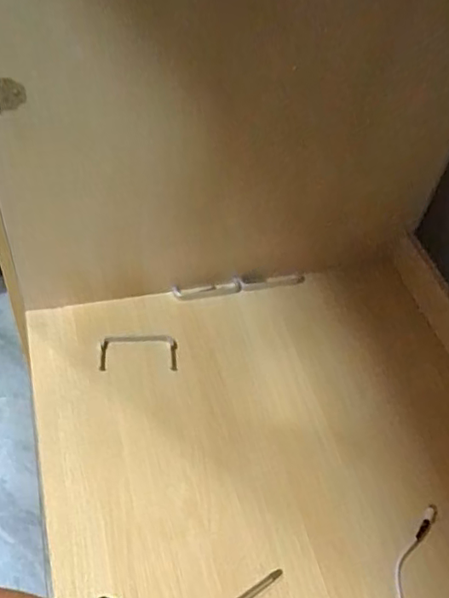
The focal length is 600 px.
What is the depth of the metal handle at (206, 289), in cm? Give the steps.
Endpoints: (172, 295), (241, 285)
Real size ≈ 10.5 cm
Size in pixels = sqrt((241 - 172)^2 + (295 - 285)^2) = 70 px
Distance = focal length * real size / size in pixels = 600 * 10.5 / 70 = 90.0 cm
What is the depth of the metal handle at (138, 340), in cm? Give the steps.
Endpoints: (98, 353), (177, 352)
Real size ≈ 10.9 cm
Size in pixels = sqrt((177 - 98)^2 + (353 - 352)^2) = 79 px
Distance = focal length * real size / size in pixels = 600 * 10.9 / 79 = 82.8 cm
